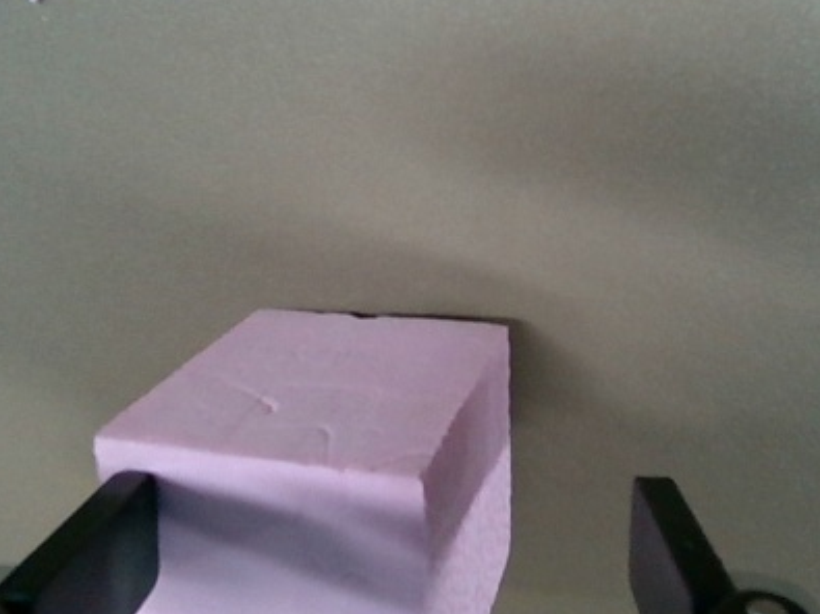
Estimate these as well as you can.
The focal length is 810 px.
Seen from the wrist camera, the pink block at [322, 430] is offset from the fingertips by 12 millimeters to the left.
